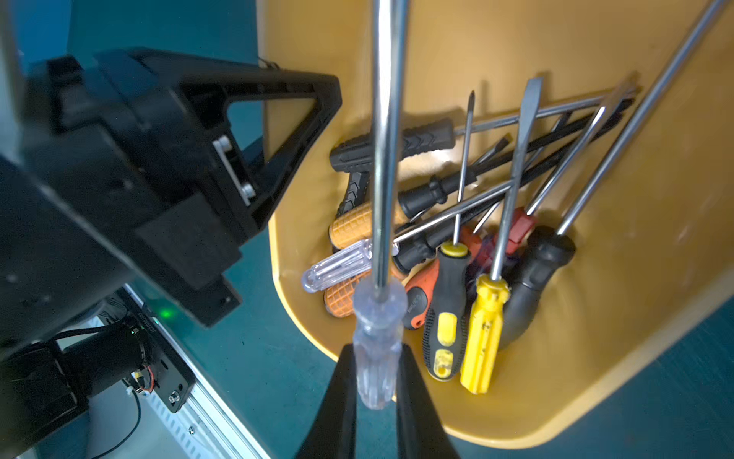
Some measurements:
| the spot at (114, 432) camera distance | 42.8 cm |
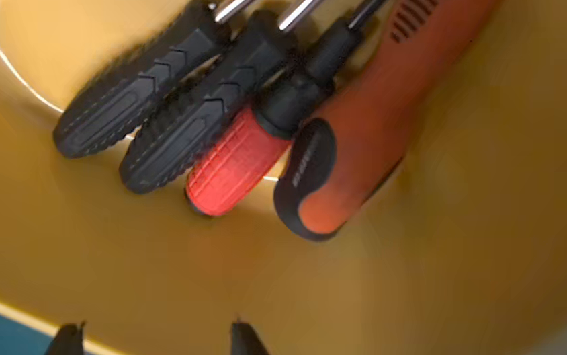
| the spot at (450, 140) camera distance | 13.2 cm |
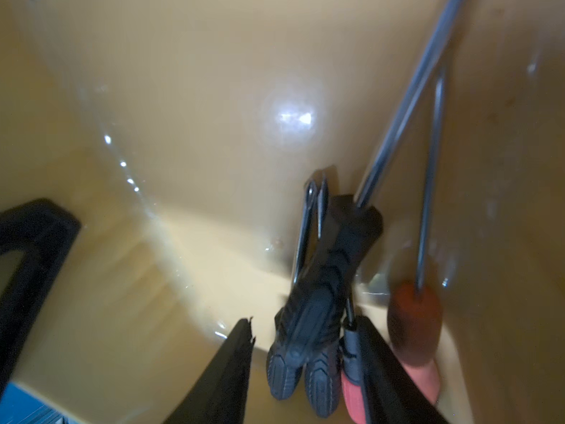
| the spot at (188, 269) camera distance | 14.8 cm |
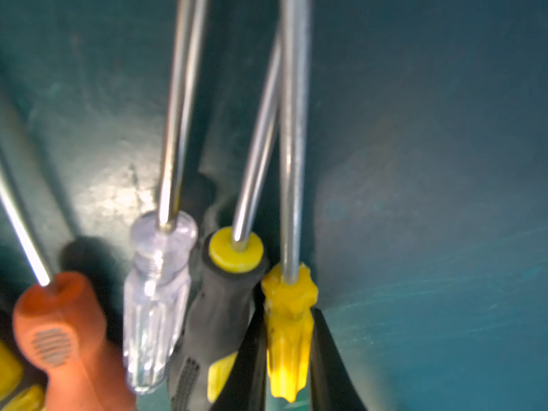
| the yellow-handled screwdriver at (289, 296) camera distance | 6.9 cm |
